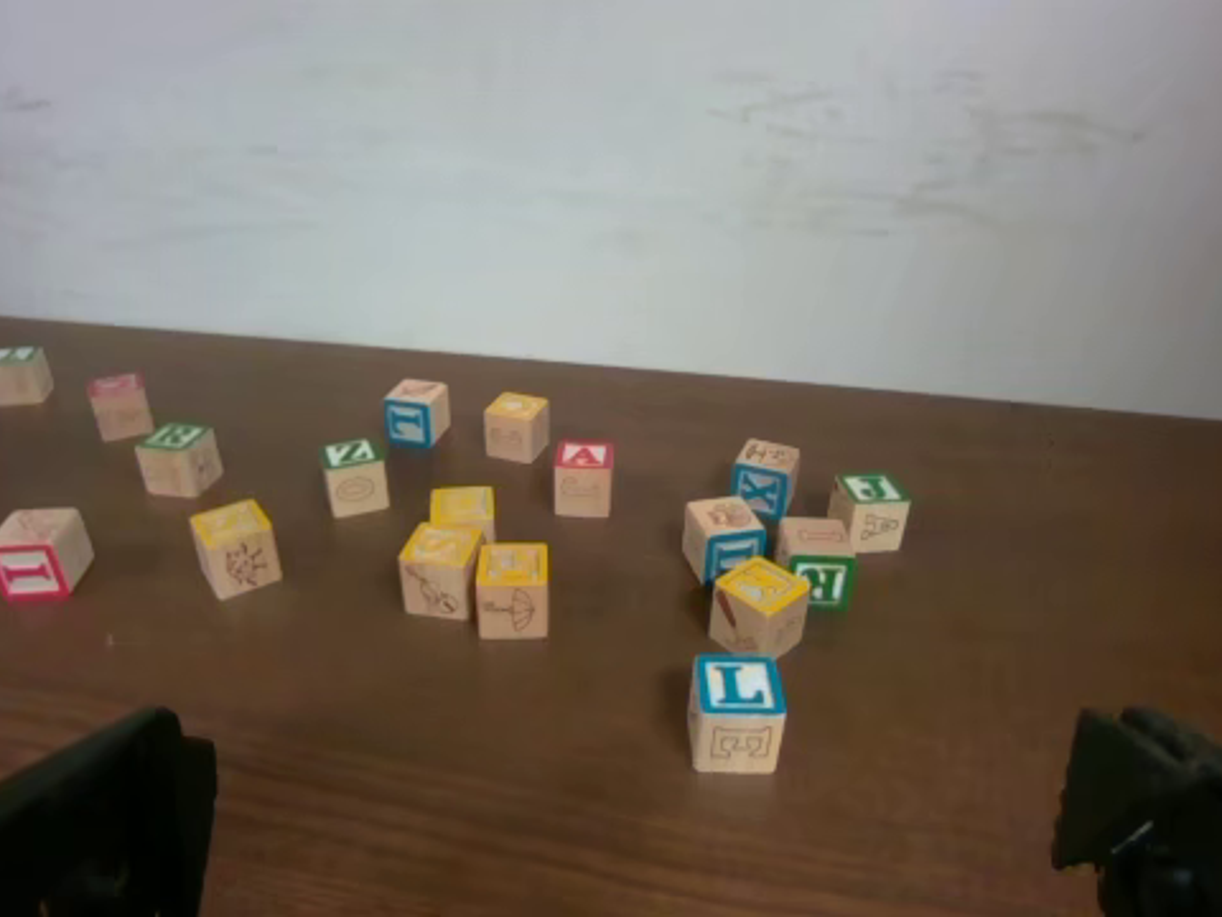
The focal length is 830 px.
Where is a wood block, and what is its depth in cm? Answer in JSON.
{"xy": [182, 467], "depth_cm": 45.3}
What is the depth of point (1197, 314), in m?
0.548
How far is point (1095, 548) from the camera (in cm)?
44.0
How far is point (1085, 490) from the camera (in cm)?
49.4
